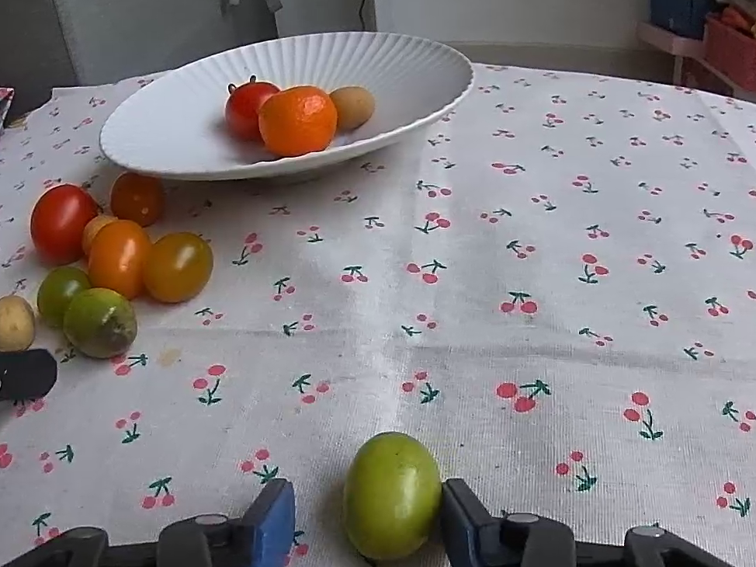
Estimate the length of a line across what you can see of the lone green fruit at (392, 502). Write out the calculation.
Actual size ≈ 3.3 cm
Opposite edges: (392, 432), (392, 561)
Size in pixels = 561 − 432 = 129 px
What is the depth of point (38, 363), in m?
0.190
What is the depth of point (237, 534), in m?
0.103
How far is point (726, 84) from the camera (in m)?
0.910
